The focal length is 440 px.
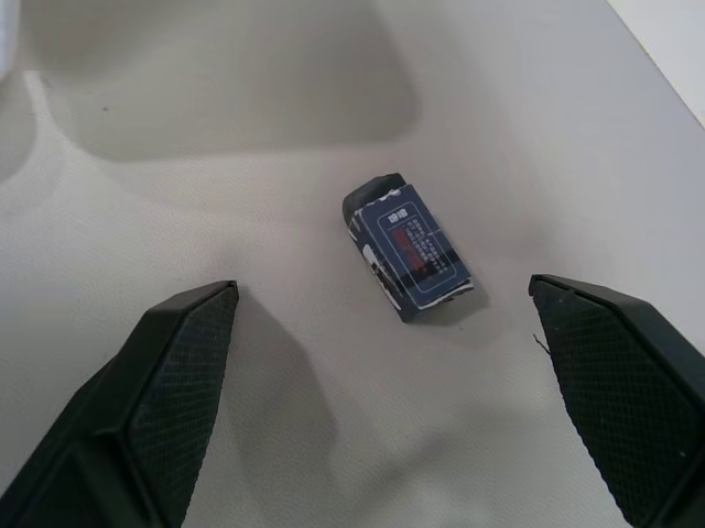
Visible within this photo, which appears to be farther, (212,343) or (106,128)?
(106,128)

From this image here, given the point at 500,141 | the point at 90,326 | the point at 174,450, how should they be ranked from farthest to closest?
the point at 500,141, the point at 90,326, the point at 174,450

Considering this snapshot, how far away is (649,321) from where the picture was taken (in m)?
0.07

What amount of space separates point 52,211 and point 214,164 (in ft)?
0.12

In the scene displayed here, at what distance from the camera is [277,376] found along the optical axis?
96 mm

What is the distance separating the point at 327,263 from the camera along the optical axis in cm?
10.7

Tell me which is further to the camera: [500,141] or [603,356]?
[500,141]

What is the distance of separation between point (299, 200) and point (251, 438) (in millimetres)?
57

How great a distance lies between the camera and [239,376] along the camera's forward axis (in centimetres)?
9.5

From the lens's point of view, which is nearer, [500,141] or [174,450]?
[174,450]

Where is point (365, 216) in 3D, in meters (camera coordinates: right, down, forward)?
(0.004, -0.011, 0.100)

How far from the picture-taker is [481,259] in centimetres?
11.5

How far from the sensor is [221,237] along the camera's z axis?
0.342ft

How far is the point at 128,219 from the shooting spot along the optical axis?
3.96 inches

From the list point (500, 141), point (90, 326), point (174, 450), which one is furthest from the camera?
point (500, 141)

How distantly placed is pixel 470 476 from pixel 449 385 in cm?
2.0

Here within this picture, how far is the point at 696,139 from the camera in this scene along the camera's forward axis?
0.15 m

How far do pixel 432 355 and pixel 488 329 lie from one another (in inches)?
0.64

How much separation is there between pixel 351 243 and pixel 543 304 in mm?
47

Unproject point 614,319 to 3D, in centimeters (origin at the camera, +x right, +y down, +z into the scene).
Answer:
(4.4, 0.9, 7.1)

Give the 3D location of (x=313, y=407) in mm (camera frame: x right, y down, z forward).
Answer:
(-7, 31, 95)

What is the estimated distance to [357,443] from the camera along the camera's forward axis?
9.4cm
